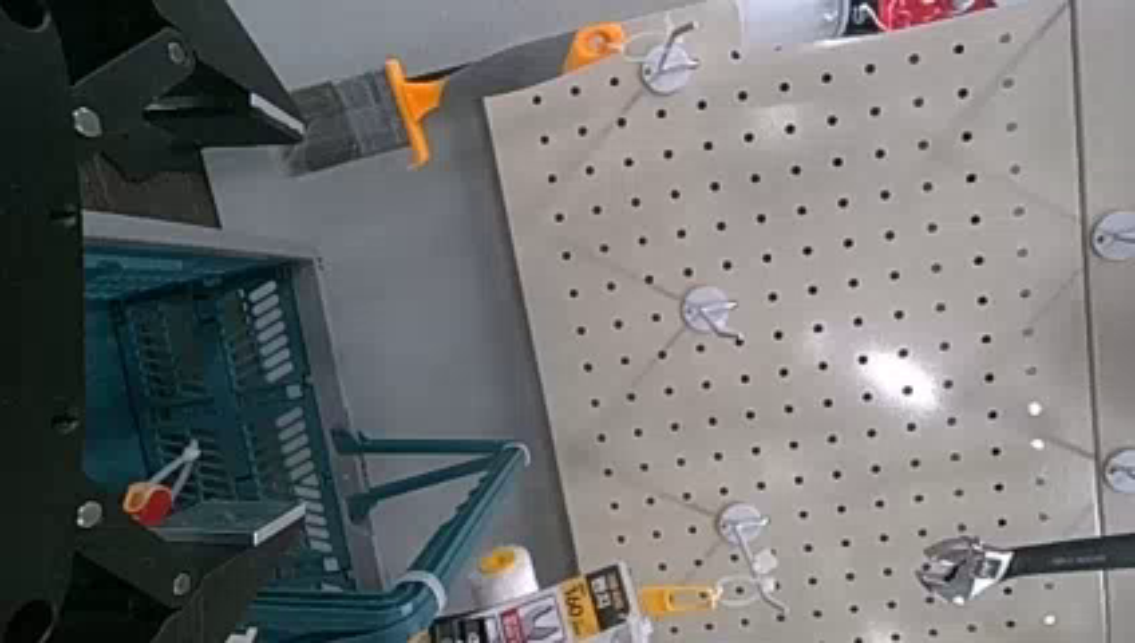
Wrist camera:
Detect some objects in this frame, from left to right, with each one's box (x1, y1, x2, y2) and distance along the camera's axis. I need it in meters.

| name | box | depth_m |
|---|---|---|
| teal plastic basket | [86, 249, 356, 589] | 0.379 |
| red handled tool | [123, 439, 201, 528] | 0.357 |
| beige pegboard | [487, 0, 1103, 643] | 0.423 |
| metal pegboard hook | [640, 21, 701, 96] | 0.409 |
| metal pegboard hook | [683, 287, 744, 340] | 0.433 |
| metal pegboard hook | [717, 504, 787, 614] | 0.456 |
| adjustable wrench | [915, 533, 1135, 605] | 0.357 |

